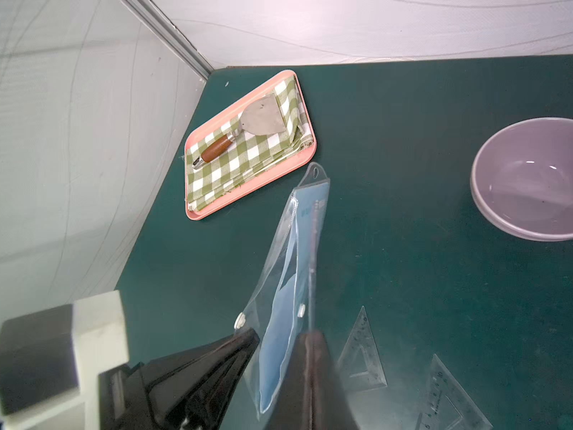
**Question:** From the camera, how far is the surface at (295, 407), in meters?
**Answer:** Roughly 0.063m from the viewpoint.

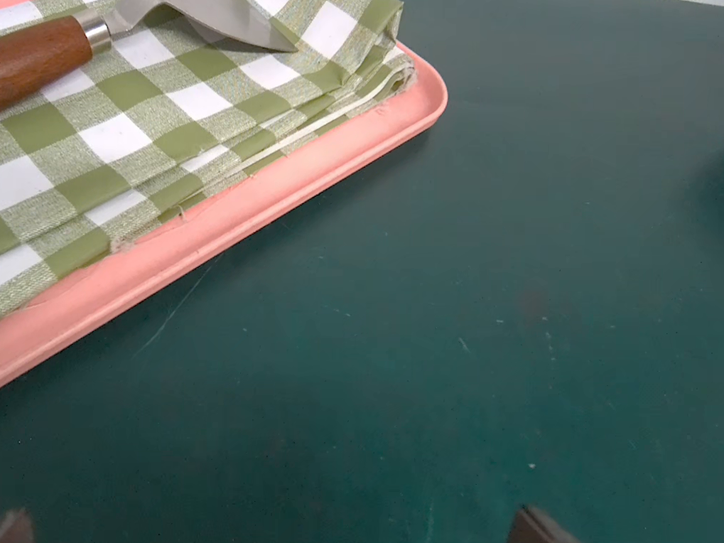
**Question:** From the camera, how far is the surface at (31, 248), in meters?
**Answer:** Roughly 0.145m from the viewpoint.

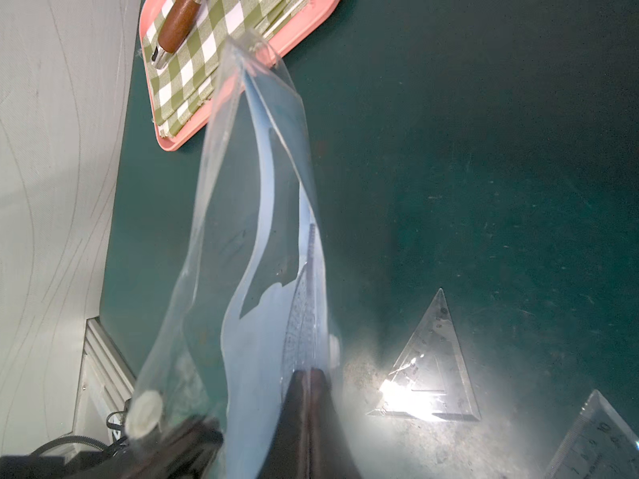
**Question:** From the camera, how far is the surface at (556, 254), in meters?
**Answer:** Roughly 0.169m from the viewpoint.

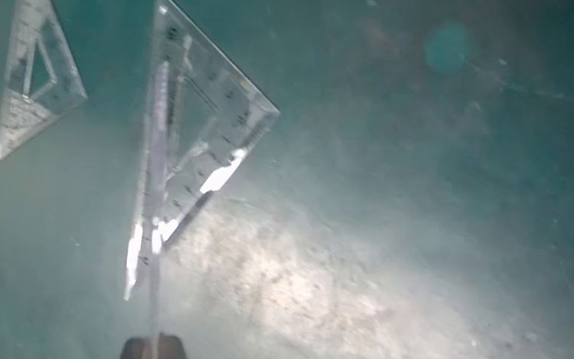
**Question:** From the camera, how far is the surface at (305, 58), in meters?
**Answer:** Roughly 0.189m from the viewpoint.

